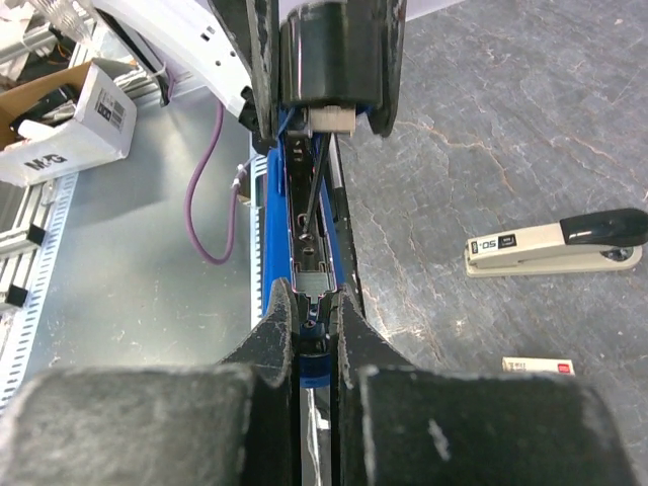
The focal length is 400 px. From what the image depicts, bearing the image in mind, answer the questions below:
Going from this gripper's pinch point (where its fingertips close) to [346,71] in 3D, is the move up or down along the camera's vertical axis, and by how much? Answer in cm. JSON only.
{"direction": "up", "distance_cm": 6.0}

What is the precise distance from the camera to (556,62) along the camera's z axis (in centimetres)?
49.2

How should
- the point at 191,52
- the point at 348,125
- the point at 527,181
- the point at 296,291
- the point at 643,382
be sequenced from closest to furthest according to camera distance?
the point at 348,125 → the point at 296,291 → the point at 643,382 → the point at 191,52 → the point at 527,181

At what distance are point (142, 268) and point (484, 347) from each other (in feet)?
1.459

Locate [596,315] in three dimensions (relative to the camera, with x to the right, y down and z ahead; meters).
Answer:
(0.246, 0.064, 0.352)

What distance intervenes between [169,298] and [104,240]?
0.586 ft

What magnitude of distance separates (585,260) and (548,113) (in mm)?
194

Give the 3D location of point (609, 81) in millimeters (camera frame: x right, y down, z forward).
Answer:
(334, -190, 457)

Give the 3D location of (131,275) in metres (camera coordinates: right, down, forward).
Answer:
(-0.266, 0.044, 0.549)

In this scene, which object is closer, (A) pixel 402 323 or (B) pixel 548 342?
(B) pixel 548 342

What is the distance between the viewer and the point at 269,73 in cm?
10.8

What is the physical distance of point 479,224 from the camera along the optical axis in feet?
1.399

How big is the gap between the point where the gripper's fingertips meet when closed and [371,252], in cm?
30.8

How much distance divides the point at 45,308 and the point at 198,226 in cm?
26.1

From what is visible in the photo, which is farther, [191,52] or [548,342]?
[191,52]

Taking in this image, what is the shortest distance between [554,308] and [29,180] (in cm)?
83.2

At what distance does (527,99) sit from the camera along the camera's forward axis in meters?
0.481

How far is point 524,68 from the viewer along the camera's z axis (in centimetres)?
50.3

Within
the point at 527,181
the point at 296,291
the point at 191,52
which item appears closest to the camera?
the point at 296,291

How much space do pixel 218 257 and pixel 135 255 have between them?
0.141 m

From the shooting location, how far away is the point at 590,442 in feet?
0.100

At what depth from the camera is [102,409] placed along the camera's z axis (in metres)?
0.032

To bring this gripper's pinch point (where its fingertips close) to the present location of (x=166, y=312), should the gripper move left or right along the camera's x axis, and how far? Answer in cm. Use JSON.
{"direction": "left", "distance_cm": 19.5}

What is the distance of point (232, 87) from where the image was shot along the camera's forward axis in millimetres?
396

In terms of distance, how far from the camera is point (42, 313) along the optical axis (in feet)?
1.866

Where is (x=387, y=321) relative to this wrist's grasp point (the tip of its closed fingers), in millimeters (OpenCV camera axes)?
(69, 62, 260)

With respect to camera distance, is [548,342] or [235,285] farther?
[235,285]
